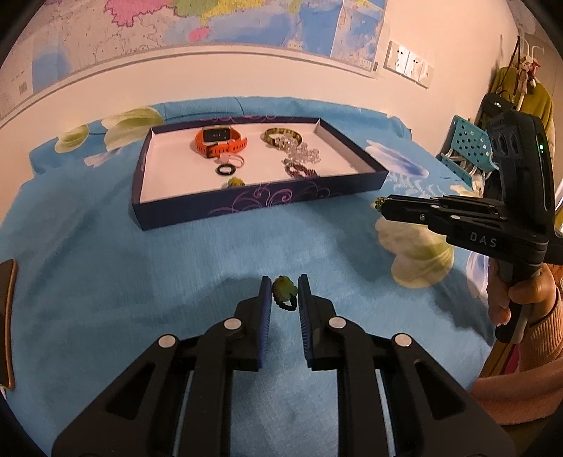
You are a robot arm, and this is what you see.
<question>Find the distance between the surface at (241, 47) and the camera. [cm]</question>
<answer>Around 28.8cm.</answer>
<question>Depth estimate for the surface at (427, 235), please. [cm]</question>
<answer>Around 22.9cm.</answer>
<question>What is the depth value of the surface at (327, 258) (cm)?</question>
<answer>Around 18.2cm.</answer>
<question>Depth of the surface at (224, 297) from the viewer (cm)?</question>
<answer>Around 14.3cm.</answer>
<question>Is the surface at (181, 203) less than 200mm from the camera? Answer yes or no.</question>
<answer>Yes.</answer>
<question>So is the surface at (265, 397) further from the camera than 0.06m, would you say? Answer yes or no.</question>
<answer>Yes.</answer>
